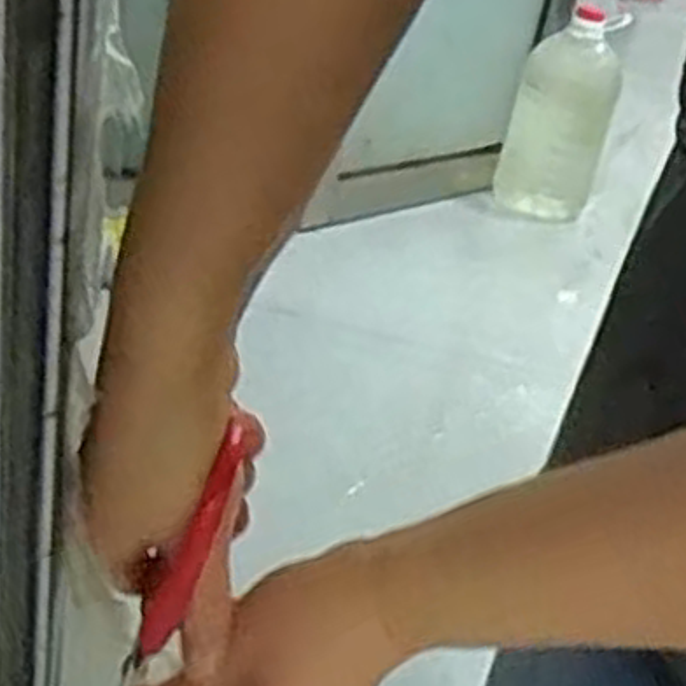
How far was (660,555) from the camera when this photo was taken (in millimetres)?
315

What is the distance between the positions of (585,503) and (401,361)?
1.48 metres

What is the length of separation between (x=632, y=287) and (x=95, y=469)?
0.928 ft

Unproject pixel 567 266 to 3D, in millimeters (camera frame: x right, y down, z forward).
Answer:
(401, -135, 2044)

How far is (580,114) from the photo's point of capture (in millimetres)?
2391

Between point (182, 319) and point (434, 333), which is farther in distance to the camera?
point (434, 333)

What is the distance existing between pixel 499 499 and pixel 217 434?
0.312ft

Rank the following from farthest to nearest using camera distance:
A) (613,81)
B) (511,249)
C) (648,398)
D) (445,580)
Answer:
(613,81) → (511,249) → (648,398) → (445,580)

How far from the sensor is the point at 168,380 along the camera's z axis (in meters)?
0.35

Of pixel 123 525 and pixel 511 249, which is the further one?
pixel 511 249

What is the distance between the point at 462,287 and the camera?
2.02 m

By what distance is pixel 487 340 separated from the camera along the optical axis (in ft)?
6.06

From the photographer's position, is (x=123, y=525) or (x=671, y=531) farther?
(x=123, y=525)

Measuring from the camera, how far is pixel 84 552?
14.42 inches

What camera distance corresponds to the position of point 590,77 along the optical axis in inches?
93.60

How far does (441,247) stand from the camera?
2.21 metres

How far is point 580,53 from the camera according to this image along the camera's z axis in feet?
7.72

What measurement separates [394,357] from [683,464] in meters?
1.50

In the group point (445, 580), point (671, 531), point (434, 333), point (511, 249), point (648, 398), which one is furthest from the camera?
point (511, 249)

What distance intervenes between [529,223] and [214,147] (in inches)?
80.06

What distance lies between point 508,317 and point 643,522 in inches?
62.48

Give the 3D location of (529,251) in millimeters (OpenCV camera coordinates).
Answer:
(350, -172, 2153)

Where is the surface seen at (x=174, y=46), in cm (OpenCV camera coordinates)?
(-5.0, -8.8, 33.8)
